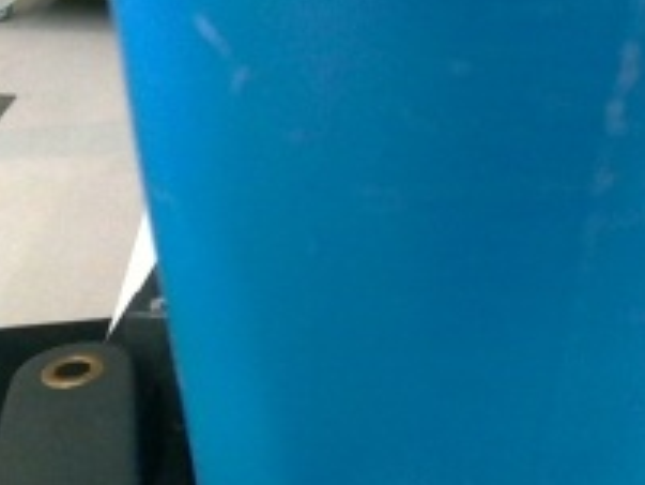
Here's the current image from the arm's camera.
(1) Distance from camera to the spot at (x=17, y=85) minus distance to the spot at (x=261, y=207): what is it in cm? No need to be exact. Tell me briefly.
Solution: by 169 centimeters
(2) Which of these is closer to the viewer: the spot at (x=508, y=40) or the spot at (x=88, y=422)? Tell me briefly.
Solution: The spot at (x=508, y=40) is in front.
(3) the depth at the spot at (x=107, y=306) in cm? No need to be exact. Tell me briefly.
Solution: It's 118 centimeters away.
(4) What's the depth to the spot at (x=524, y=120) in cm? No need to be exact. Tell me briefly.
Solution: Somewhere near 4 centimeters.
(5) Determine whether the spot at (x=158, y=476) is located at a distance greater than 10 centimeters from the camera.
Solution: Nope.
